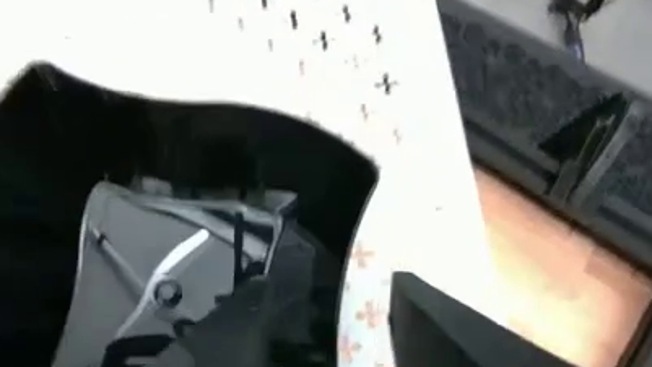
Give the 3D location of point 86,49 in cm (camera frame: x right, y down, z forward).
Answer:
(-7.2, -4.0, 15.4)

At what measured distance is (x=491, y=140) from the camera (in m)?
0.313

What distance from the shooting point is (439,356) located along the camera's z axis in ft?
0.264

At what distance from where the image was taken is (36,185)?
0.113m

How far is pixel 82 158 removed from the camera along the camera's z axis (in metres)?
0.119

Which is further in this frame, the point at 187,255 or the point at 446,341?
the point at 187,255

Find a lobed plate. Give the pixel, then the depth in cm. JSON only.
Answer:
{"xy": [160, 267], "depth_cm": 13.1}

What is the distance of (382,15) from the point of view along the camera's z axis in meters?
0.165

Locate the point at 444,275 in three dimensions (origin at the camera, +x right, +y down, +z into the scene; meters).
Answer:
(0.032, 0.025, 0.147)

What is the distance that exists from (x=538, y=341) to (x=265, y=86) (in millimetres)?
227

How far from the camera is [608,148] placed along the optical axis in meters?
0.309

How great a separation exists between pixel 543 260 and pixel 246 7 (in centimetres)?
22.9

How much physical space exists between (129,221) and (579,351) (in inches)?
10.49

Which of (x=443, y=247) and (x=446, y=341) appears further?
(x=443, y=247)

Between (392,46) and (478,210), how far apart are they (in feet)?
0.179

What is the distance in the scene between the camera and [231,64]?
15.7 centimetres

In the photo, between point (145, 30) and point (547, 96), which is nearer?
point (145, 30)

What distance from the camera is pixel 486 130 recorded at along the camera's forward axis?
30.9 cm
